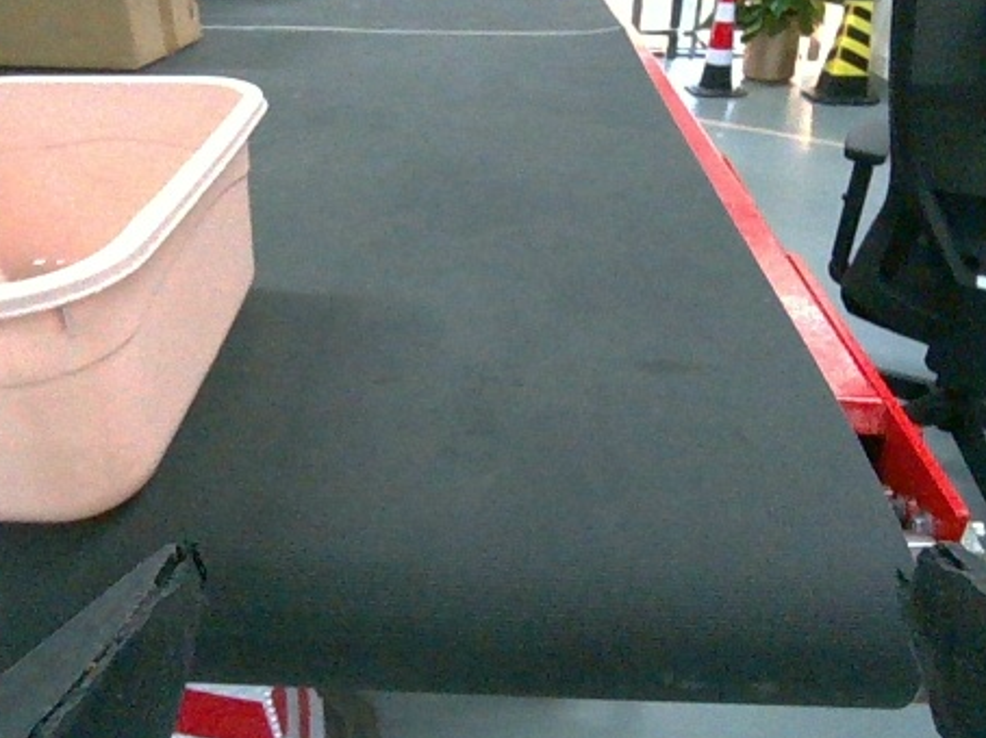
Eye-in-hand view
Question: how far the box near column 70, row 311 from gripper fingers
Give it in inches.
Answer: Around 12.2 in to the box near column 70, row 311.

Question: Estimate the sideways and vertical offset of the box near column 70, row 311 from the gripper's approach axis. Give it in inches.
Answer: Move 6.8 in left and 3.3 in down.

